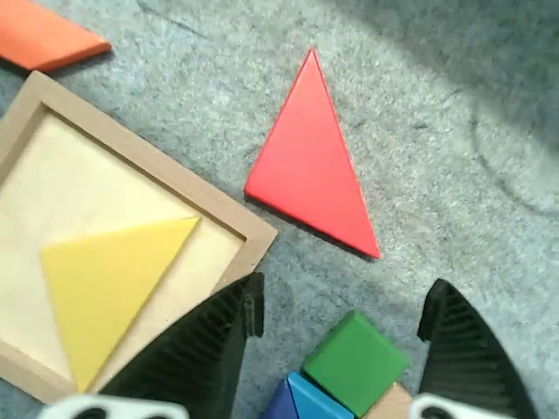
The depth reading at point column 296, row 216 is 17.1 cm.
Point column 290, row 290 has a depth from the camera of 18.4 cm.
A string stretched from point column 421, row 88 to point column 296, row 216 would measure 8.1 cm.
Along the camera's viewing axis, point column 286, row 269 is 18.3 cm out.
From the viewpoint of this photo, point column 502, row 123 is 18.2 cm away.
